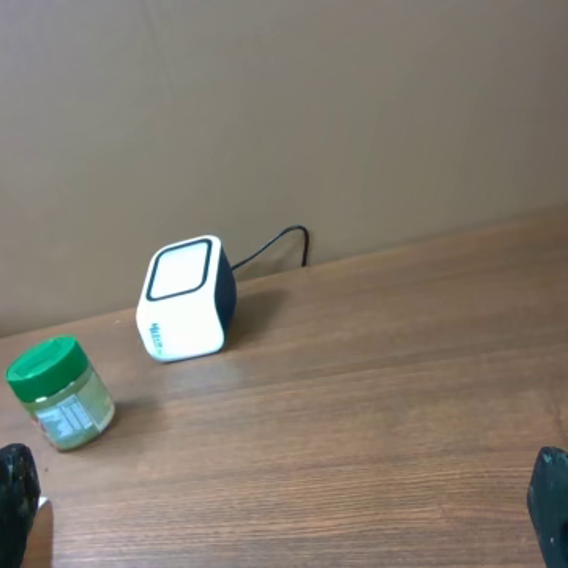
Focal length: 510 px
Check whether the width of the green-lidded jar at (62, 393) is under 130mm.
yes
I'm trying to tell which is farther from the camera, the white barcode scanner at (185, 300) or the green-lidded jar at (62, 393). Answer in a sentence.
That would be the white barcode scanner.
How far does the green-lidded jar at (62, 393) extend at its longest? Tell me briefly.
Probably 96mm.
